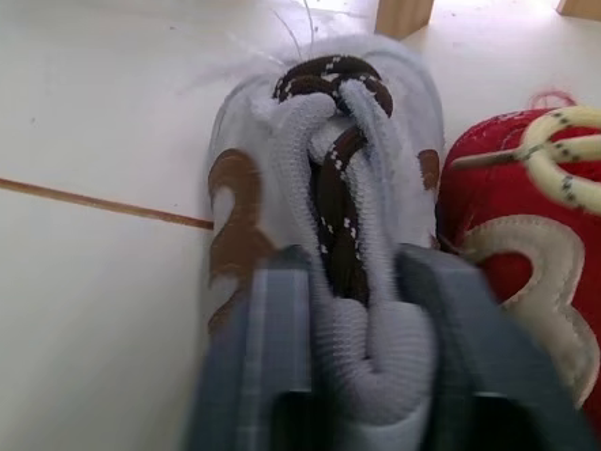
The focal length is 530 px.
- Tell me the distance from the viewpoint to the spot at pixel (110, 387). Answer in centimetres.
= 12.8
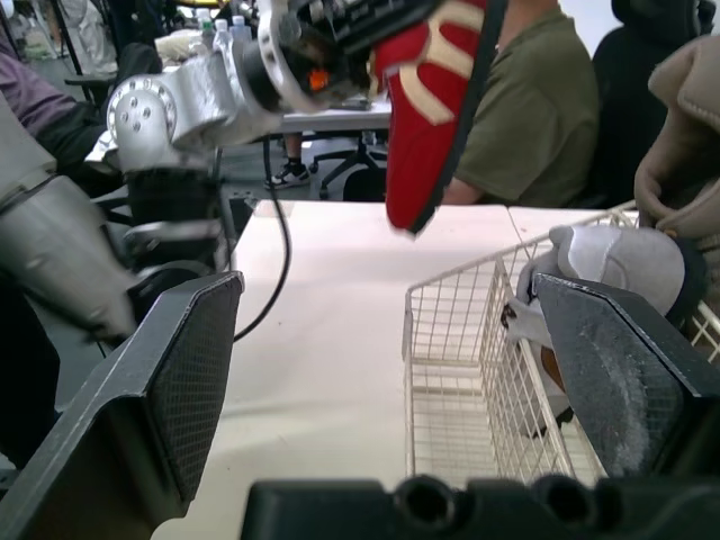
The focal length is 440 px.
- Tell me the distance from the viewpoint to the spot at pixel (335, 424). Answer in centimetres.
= 35.2
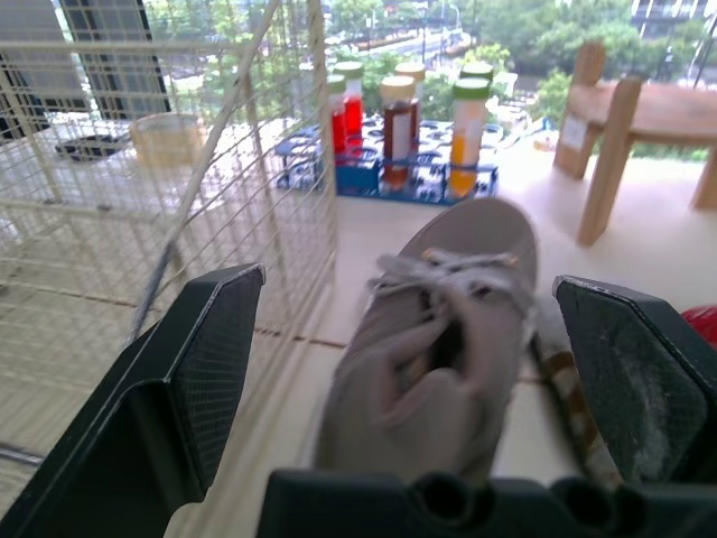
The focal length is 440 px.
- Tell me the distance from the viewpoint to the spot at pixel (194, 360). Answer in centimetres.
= 6.7
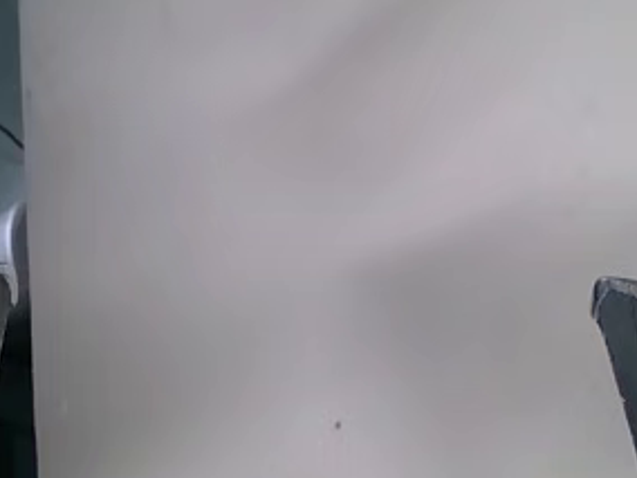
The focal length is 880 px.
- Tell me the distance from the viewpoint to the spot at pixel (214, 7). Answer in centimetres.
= 22.3
